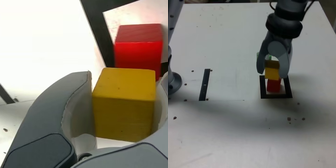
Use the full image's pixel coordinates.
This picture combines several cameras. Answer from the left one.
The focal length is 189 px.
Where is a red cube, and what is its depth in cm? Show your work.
Pixel: (139, 52)
Edges: (114, 51), (162, 51)
Size in the image = 162 − 114 = 48 px
Real size ≈ 3.9 cm
Depth = focal length × real size / size in the image = 189 × 3.9 / 48 = 15.4 cm
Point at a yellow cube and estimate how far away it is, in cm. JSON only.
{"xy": [123, 103], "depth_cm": 11.1}
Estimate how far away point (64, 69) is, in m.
0.24
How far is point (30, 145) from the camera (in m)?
0.07
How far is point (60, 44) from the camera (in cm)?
21.9
